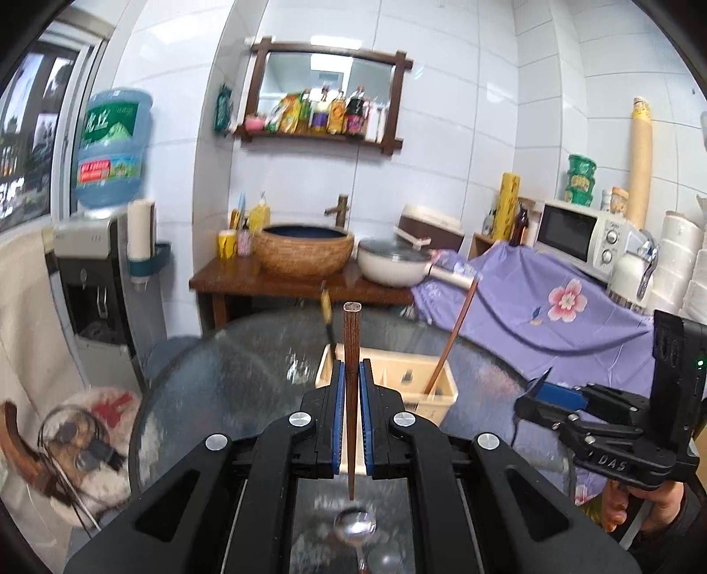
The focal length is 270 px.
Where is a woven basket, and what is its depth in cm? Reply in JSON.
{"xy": [283, 256], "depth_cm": 86.5}
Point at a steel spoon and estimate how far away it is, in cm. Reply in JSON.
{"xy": [354, 525], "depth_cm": 22.7}
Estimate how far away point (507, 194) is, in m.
1.112
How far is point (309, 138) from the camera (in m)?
1.066
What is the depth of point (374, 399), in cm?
9.0
